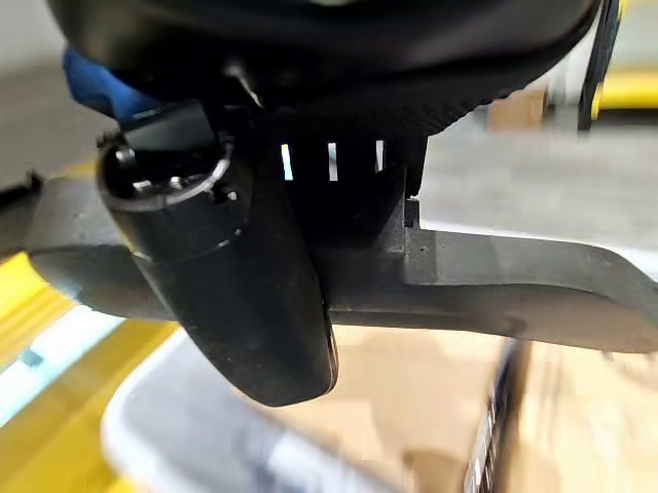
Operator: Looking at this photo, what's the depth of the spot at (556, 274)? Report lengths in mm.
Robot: 82 millimetres
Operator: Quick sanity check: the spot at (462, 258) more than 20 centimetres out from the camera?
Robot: nope
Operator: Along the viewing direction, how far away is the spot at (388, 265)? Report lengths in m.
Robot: 0.080 metres
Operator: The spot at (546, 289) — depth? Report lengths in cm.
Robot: 8.1 centimetres
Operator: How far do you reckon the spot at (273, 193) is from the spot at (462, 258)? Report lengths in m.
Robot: 0.053 metres
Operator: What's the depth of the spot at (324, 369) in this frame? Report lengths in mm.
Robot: 89 millimetres
